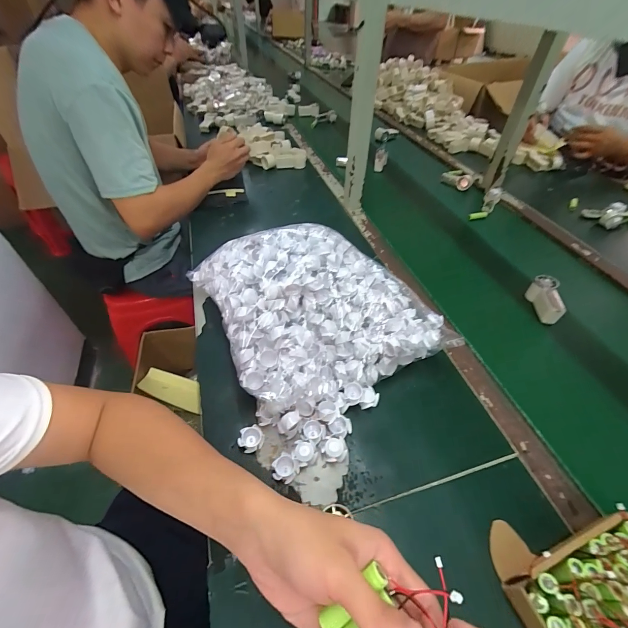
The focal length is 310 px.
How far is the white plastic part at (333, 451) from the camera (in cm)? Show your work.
Endpoints: (321, 449), (347, 449)
Actual size ~ 3.5 cm
Apparent size = 347 - 321 = 26 px
Depth = focal length * actual size / apparent size = 310 * 3.5 / 26 = 41.7 cm
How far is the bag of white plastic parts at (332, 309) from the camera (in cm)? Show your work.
Endpoints: (247, 234), (359, 404)
Actual size ~ 33.3 cm
Apparent size = sqrt((359 - 247)**2 + (404 - 234)**2) = 204 px
Depth = focal length * actual size / apparent size = 310 * 33.3 / 204 = 50.6 cm
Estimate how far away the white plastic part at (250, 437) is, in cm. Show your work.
Endpoints: (251, 425), (250, 453)
Actual size ~ 3.8 cm
Apparent size = sqrt((251 - 250)**2 + (453 - 425)**2) = 28 px
Depth = focal length * actual size / apparent size = 310 * 3.8 / 28 = 42.1 cm
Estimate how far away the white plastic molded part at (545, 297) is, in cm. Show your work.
Endpoints: (534, 277), (560, 319)
Actual size ~ 9.2 cm
Apparent size = sqrt((560 - 534)**2 + (319 - 277)**2) = 49 px
Depth = focal length * actual size / apparent size = 310 * 9.2 / 49 = 58.2 cm
